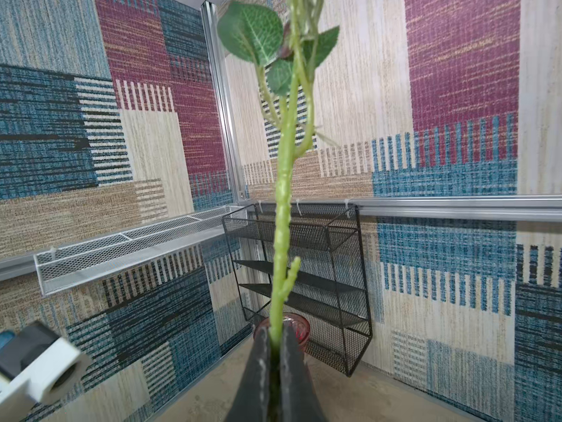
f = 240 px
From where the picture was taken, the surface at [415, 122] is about 16.8 in away.
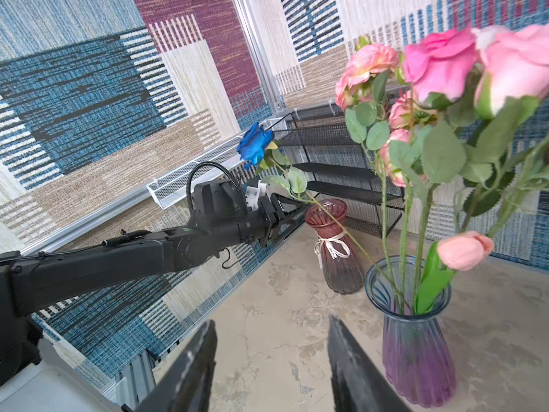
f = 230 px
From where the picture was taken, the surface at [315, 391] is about 17.6 in away.
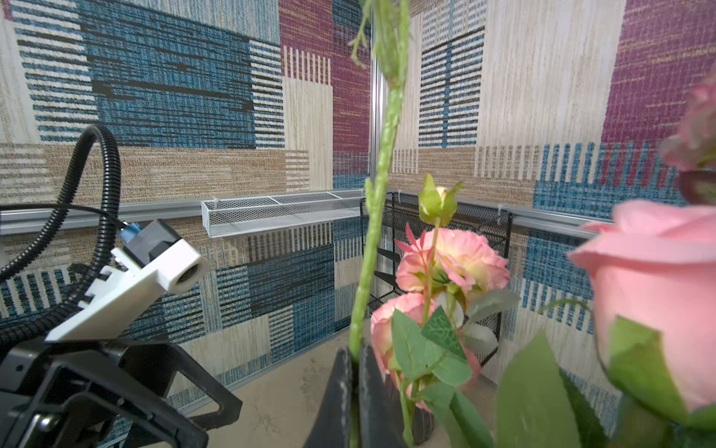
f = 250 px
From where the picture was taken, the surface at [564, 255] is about 18.3 in away.
